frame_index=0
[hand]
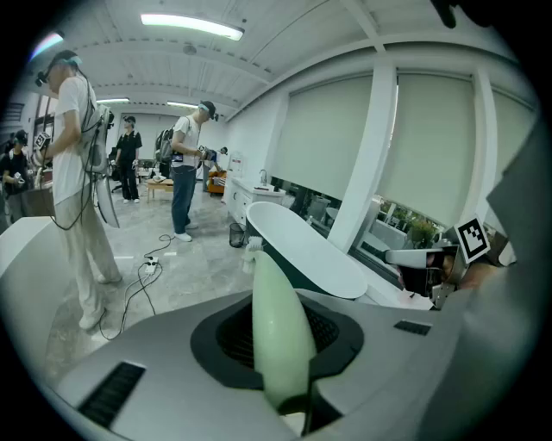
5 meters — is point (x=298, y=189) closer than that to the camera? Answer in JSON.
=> {"result": true}
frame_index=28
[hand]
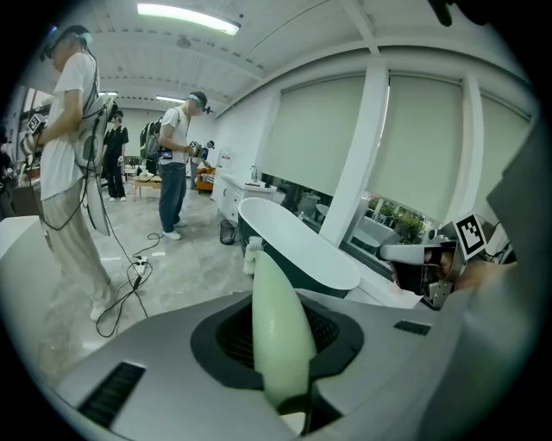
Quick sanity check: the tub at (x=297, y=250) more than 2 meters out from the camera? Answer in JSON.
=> {"result": false}
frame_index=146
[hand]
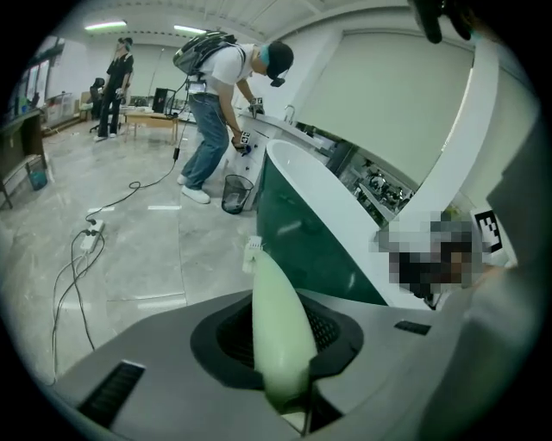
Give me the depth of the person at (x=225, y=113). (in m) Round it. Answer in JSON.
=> {"result_m": 0.8}
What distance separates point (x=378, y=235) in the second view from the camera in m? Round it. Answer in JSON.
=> {"result_m": 1.3}
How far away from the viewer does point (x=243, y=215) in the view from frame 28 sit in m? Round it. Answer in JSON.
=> {"result_m": 1.1}
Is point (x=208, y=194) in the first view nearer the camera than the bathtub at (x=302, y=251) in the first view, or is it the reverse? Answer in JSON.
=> {"result": "bathtub at (x=302, y=251) in the first view"}
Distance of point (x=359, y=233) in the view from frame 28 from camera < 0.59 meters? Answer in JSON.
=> {"result": false}
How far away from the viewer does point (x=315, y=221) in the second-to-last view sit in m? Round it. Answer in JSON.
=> {"result_m": 2.1}
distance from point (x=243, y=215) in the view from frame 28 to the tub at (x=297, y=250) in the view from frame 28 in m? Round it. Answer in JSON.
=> {"result_m": 0.7}
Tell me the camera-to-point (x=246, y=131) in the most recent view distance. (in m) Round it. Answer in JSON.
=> {"result_m": 1.1}
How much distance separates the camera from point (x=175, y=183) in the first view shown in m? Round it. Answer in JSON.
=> {"result_m": 1.2}
